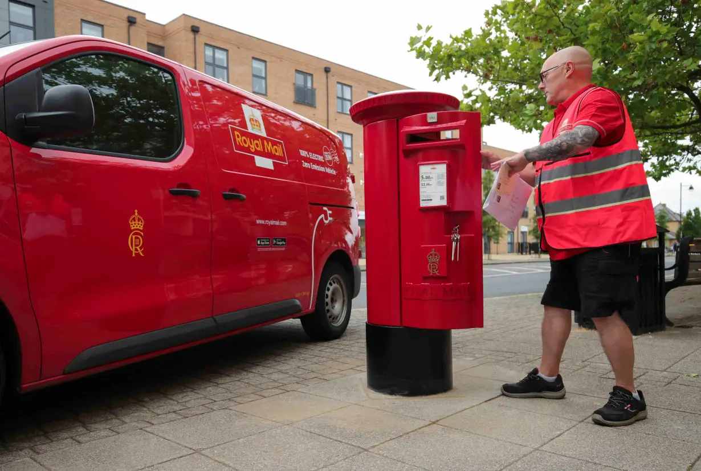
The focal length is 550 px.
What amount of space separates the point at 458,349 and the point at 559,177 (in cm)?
238

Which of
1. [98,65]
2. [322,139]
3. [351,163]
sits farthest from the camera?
[351,163]

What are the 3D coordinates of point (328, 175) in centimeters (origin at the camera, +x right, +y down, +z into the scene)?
(-23, -62, 564)

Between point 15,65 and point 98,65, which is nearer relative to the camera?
point 15,65

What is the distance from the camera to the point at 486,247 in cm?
4969

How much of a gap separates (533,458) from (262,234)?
2580mm

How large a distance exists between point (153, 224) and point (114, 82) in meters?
0.88

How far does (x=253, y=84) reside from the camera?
2734 cm

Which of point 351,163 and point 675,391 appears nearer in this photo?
point 675,391

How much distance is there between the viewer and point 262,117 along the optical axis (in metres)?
4.73

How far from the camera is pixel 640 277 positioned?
5.74 m

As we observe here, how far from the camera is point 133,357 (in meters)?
3.16

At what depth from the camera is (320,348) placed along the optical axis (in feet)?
17.3

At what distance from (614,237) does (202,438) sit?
94.2 inches

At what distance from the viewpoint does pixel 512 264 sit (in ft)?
100

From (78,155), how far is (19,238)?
1.87ft

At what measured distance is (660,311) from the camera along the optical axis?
579 cm

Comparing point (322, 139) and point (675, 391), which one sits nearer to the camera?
point (675, 391)

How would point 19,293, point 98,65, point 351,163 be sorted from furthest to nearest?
point 351,163 > point 98,65 > point 19,293

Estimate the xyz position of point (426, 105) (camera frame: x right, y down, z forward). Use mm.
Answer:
(479, -821, 3447)

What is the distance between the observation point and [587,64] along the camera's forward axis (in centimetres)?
323

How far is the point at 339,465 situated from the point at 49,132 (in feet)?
6.81

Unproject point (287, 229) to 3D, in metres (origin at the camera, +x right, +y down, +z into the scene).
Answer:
(-0.53, -0.05, 4.65)
